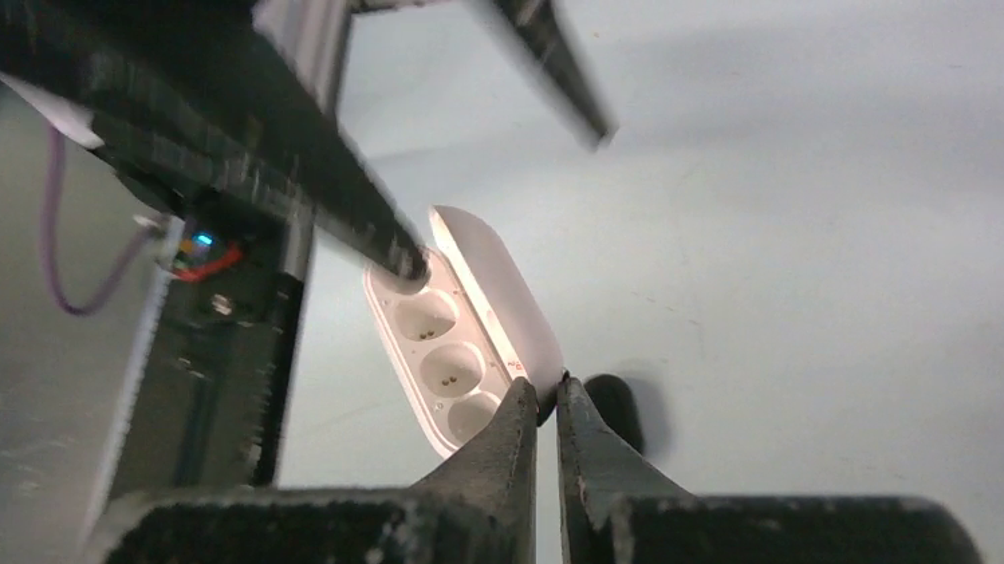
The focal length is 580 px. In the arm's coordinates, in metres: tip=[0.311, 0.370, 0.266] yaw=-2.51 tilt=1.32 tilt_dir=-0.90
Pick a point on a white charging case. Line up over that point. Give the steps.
White charging case: at (468, 338)
Spot straight below the gripper: (548, 389)
Gap right in the image ~ -0.019 m
Gap up in the image ~ 0.013 m
Image right, in the arm's axes = (cos(yaw), sin(yaw)) = (cos(-2.51), sin(-2.51)) = (-0.807, -0.590)
Image up, in the arm's axes = (-sin(yaw), cos(yaw)) = (0.590, -0.807)
Move = gap right * image right + gap up * image up = -0.019 * (-0.807, -0.590) + 0.013 * (0.590, -0.807) = (0.023, 0.001) m
New position = tip + move = (0.311, 0.370) + (0.023, 0.001) = (0.334, 0.371) m
Length of the move = sqrt(0.023**2 + 0.001**2) = 0.023 m
Lined up already (within 0.02 m)? 0.023 >= 0.02, so no
